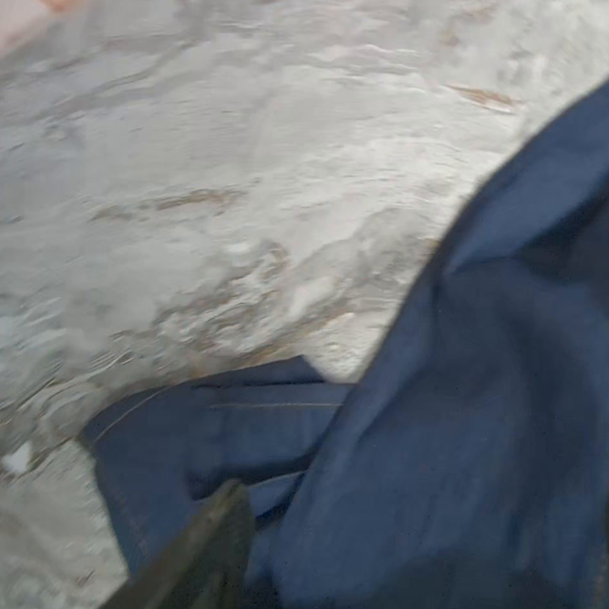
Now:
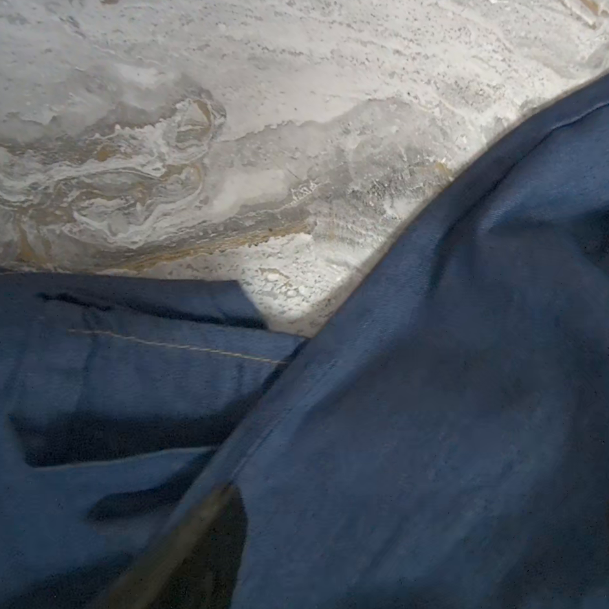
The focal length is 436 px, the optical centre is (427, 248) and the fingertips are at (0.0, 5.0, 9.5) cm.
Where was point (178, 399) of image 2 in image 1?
[280, 444]
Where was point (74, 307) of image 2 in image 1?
[210, 389]
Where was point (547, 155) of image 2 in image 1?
[487, 213]
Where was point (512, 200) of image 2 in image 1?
[467, 250]
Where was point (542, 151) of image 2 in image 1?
[483, 211]
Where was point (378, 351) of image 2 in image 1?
[401, 383]
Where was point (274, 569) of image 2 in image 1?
[350, 555]
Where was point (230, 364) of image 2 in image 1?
[307, 412]
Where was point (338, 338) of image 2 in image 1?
[373, 379]
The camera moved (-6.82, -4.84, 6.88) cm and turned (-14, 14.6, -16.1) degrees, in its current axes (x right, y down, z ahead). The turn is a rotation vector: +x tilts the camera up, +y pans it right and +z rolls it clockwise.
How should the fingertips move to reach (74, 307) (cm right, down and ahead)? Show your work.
Same point in image 1: (210, 389)
Lens distortion: small, but non-square pixels can throw off triangulation
Estimated depth ≈ 17.9 cm
Right of the camera ≈ -14.5 cm
Down from the camera ≈ 2.2 cm
From the fingertips = (right, down, depth) - fingertips = (-14.5, 2.2, 17.9) - (0.0, 5.0, 9.5) = (-14.5, -2.8, 8.4) cm
Between the fingers? no
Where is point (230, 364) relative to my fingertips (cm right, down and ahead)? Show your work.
Same point in image 1: (307, 412)
Lens distortion: small
With the camera's turn undone = (307, 412) rotated by (14, -14.6, 16.1) degrees = (156, 254)
Parallax in y = 254 - 364 = -110 px
Pixels from centre = 254 - 248 = 6 px
Depth = (focal length * move down - pixels from centre * move ahead) / parallax = (436 * (-4.84) - 6 * 6.88) / (-110) = (-2110.24 - 41.28) / (-110) = -2151.52 / (-110) = 19.6 cm
Right of the camera ≈ -8.8 cm
Down from the camera ≈ 4.8 cm
From the fingertips = (right, down, depth) - fingertips = (-8.8, 4.8, 19.6) - (0.0, 5.0, 9.5) = (-8.8, -0.2, 10.1) cm
Between the fingers? no
